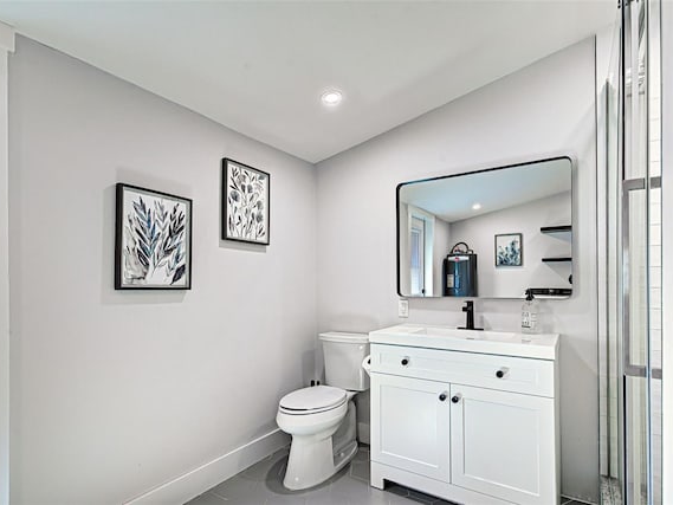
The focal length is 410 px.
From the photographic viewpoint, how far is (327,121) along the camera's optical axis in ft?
8.71

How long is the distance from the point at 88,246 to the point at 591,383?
260 cm

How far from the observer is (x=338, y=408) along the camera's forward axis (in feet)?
8.19

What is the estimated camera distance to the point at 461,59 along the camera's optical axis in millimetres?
2213

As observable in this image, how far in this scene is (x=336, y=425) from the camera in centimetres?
251

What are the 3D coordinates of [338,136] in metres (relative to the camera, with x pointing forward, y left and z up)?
(2.90, -0.02, 0.82)

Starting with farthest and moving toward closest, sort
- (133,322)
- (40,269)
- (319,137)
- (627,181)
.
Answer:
1. (319,137)
2. (133,322)
3. (40,269)
4. (627,181)

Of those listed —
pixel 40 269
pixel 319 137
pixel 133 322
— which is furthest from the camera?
pixel 319 137

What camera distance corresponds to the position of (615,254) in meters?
1.87

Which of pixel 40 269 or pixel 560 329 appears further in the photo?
pixel 560 329

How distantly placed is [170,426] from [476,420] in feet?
5.18

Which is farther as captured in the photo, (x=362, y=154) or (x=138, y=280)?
(x=362, y=154)

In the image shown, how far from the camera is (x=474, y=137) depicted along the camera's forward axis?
8.52ft

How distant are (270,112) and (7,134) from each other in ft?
4.18

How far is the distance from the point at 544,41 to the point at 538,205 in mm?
886

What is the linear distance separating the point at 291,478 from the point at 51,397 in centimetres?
133

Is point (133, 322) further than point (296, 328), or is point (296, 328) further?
point (296, 328)

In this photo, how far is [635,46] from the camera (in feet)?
3.89

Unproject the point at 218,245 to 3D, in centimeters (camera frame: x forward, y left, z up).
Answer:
(249, 71, 4)

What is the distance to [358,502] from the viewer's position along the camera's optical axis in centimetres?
223

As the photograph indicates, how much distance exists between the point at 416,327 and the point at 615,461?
1.23m

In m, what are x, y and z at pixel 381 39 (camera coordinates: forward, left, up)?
(1.95, -0.21, 1.01)

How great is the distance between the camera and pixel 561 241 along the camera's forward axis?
7.51ft
